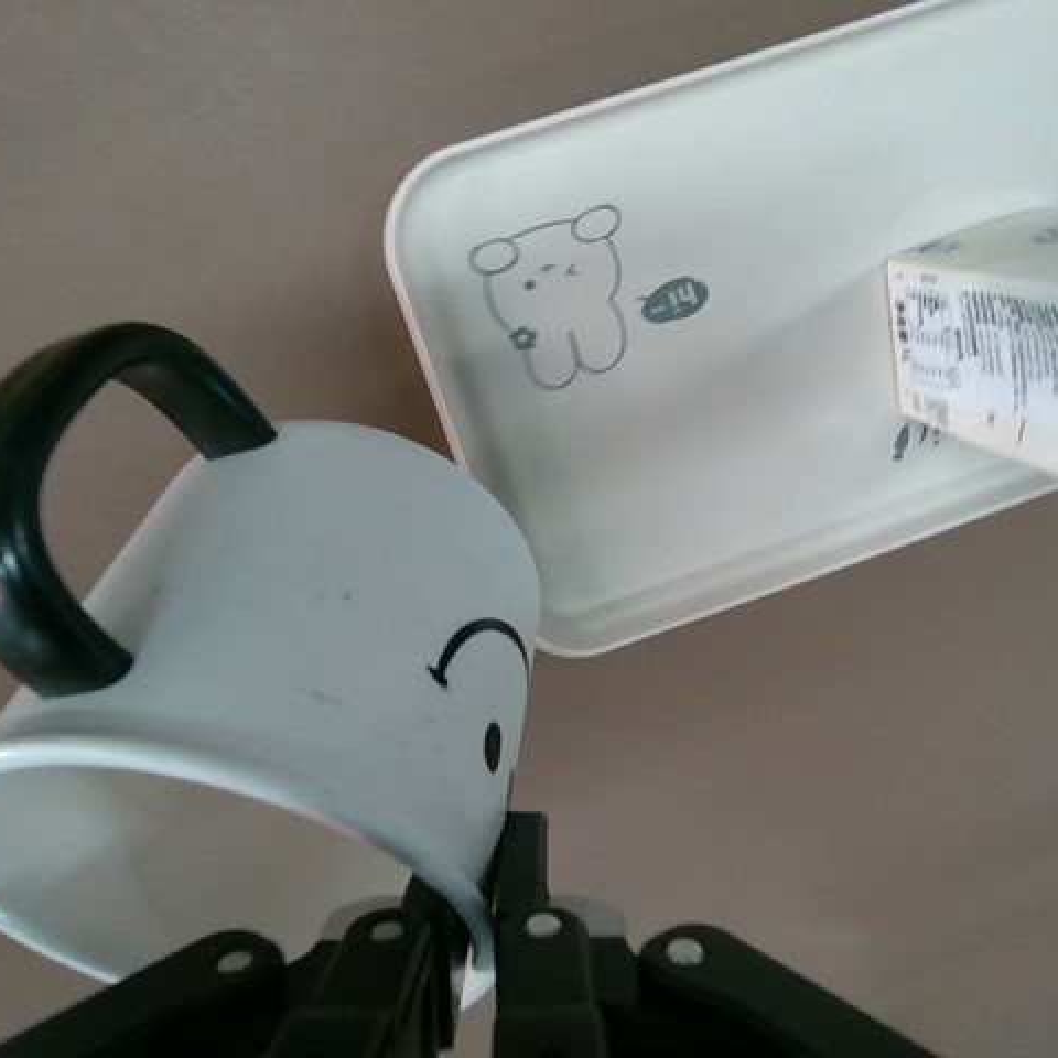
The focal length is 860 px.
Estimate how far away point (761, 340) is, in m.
0.356
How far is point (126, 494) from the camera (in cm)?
33.2
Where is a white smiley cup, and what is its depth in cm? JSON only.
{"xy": [263, 732], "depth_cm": 10.8}
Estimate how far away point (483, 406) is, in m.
0.344
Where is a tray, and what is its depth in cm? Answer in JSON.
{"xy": [635, 276], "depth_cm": 33.5}
